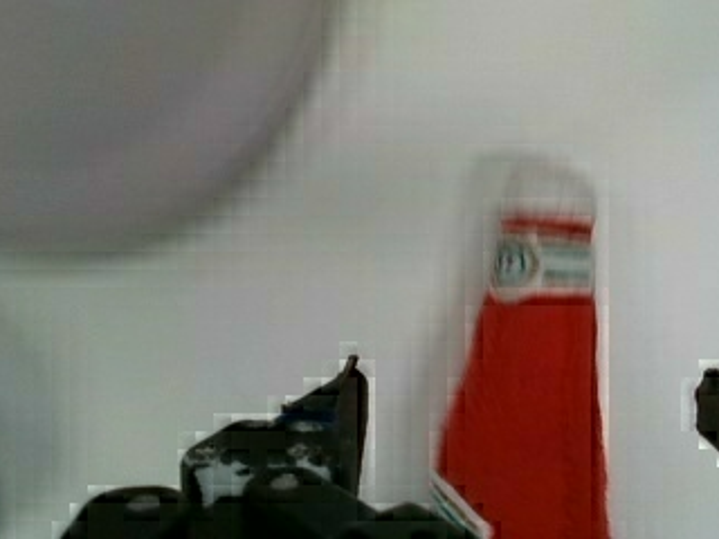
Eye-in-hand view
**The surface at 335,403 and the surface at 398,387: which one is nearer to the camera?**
the surface at 335,403

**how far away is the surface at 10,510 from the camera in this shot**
0.259 meters

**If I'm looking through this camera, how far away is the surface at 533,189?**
0.254 meters

